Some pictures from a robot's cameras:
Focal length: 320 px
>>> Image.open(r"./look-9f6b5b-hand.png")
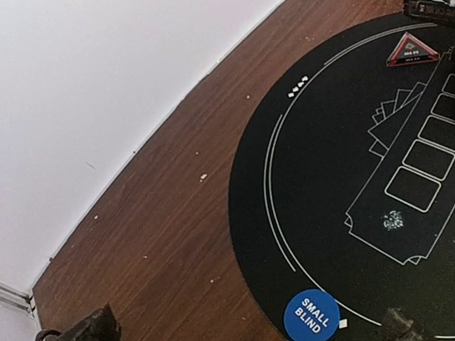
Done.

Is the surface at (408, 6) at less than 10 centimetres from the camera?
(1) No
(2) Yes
(1) No
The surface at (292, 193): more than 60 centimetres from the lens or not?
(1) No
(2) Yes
(1) No
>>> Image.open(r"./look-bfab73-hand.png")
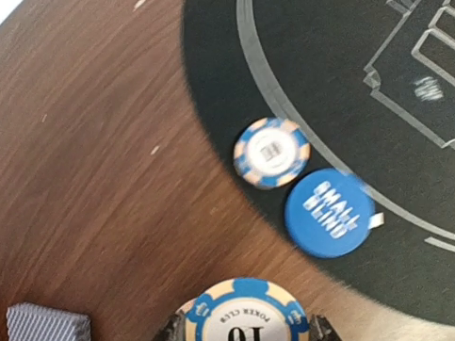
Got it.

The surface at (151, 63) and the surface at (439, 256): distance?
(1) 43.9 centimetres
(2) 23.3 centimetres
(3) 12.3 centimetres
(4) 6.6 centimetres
(2) 23.3 centimetres
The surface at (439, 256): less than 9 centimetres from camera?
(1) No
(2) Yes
(1) No
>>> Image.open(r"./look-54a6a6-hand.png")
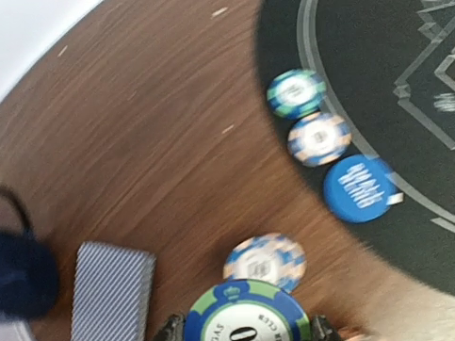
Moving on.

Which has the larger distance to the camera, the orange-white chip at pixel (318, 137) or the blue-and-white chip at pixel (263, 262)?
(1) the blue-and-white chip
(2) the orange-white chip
(2) the orange-white chip
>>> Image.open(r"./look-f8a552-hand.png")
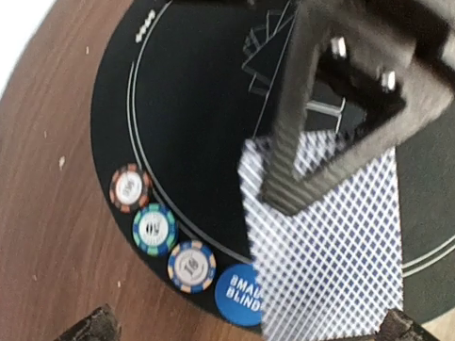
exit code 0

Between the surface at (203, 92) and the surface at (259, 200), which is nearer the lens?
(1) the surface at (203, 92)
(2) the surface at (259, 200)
(2) the surface at (259, 200)
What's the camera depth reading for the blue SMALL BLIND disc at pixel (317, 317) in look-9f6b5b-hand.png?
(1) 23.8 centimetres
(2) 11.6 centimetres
(1) 23.8 centimetres
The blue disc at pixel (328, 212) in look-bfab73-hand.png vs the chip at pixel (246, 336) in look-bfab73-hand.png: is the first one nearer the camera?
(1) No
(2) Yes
(1) No
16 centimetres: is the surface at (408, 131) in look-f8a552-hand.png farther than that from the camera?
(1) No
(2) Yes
(1) No
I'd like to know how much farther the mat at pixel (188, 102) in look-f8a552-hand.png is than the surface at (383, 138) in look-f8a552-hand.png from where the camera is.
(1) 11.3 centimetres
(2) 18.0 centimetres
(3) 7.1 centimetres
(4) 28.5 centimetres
(2) 18.0 centimetres
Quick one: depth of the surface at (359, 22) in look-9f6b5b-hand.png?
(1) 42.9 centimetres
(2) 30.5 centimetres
(1) 42.9 centimetres
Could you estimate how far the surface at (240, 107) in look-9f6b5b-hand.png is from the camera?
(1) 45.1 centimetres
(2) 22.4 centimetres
(1) 45.1 centimetres
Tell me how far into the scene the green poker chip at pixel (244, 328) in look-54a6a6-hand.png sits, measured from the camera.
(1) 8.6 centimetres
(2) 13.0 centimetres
(1) 8.6 centimetres
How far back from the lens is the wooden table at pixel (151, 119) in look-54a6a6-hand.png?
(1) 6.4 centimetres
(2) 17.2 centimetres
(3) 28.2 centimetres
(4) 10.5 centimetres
(3) 28.2 centimetres
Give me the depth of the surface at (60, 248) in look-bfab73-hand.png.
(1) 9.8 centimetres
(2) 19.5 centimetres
(2) 19.5 centimetres
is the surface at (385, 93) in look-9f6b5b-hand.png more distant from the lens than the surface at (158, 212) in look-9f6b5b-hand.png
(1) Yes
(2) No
(2) No
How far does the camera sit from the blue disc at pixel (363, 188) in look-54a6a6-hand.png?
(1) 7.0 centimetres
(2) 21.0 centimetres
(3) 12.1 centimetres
(2) 21.0 centimetres
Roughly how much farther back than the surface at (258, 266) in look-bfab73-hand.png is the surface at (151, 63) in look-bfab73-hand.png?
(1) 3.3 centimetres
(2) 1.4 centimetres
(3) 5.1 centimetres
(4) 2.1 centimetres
(3) 5.1 centimetres
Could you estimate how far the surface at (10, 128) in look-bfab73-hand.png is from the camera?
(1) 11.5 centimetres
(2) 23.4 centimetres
(2) 23.4 centimetres
